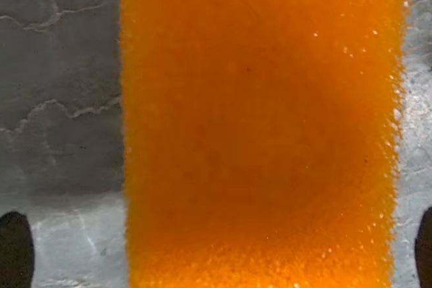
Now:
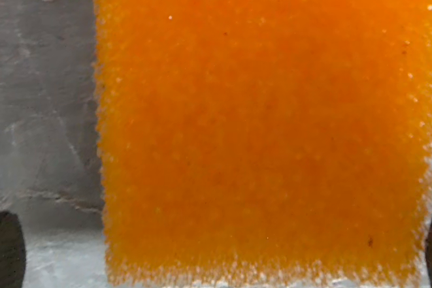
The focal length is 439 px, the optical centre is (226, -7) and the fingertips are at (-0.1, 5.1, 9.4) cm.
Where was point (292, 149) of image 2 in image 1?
[283, 241]
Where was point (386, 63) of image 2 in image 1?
[353, 169]
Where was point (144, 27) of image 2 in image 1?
[163, 153]
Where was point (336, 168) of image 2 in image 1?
[318, 253]
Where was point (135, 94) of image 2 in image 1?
[155, 205]
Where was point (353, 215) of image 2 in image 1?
out of view
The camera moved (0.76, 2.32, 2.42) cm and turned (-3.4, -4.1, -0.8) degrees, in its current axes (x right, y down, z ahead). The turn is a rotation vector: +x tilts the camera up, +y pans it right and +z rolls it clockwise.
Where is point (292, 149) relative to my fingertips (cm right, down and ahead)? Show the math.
In image 1: (283, 241)
Lens distortion: small, but non-square pixels can throw off triangulation
Depth by eye ≈ 9.0 cm
Right of the camera ≈ 1.4 cm
Down from the camera ≈ 3.0 cm
Offset = (right, down, depth) − fingertips = (1.4, 3.0, 9.0) − (-0.1, 5.1, 9.4) = (1.5, -2.1, -0.4) cm
Is that point where the fingertips would close? no
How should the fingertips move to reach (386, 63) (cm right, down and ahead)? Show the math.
In image 1: (353, 169)
Lens distortion: small, but non-square pixels can throw off triangulation
Depth by eye ≈ 8.8 cm
Right of the camera = (x − centre x) × depth ÷ focal length = (386 − 226) × 8.8 ÷ 439 = 3.2 cm
Down from the camera = (y − centre y) × depth ÷ focal length = (63 − (-7)) × 8.8 ÷ 439 = 1.4 cm
Offset = (right, down, depth) − fingertips = (3.2, 1.4, 8.8) − (-0.1, 5.1, 9.4) = (3.3, -3.7, -0.6) cm
Is that point where the fingertips would close? no
